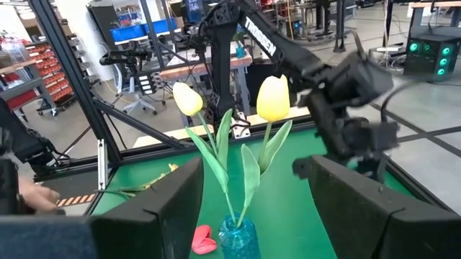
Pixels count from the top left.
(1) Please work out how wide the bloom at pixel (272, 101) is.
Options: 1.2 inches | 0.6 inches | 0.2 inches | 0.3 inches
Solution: 1.2 inches
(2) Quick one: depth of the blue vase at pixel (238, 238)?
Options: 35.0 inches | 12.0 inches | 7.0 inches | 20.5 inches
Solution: 12.0 inches
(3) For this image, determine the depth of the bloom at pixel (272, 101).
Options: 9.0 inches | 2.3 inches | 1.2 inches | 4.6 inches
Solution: 9.0 inches
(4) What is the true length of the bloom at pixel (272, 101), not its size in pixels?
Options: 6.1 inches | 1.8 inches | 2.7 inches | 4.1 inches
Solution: 1.8 inches
